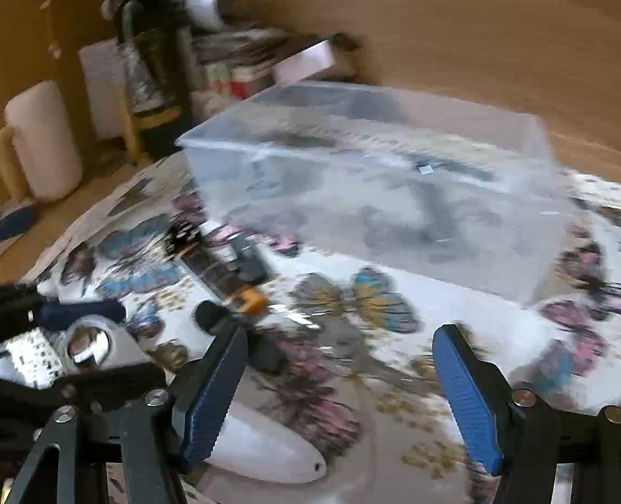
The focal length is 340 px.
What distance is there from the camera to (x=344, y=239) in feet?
0.720

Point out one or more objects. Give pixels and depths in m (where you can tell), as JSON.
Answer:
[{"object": "clear plastic box", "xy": [380, 180]}, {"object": "dark bottle", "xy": [150, 49], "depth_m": 0.290}, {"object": "cream mug", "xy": [44, 142]}]

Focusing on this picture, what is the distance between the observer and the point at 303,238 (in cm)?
23.8

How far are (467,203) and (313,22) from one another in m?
0.354

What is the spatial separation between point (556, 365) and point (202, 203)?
295 millimetres

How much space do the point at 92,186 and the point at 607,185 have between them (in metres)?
0.612

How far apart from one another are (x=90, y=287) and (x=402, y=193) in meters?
0.235

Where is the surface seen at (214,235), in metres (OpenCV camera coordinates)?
(-0.075, -0.013, 0.257)

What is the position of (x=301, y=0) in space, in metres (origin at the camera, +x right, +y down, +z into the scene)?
(-0.019, -0.328, 0.353)

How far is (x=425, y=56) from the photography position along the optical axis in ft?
1.106

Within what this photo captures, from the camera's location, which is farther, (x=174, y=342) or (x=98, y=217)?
(x=98, y=217)

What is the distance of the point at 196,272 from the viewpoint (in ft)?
0.704

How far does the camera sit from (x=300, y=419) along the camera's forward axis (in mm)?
149

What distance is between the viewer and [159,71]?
0.309m

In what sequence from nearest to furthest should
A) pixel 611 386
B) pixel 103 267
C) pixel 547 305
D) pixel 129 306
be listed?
pixel 611 386, pixel 547 305, pixel 129 306, pixel 103 267

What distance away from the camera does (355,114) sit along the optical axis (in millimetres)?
330

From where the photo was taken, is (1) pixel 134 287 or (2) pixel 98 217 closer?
(1) pixel 134 287

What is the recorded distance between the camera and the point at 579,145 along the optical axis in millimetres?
300
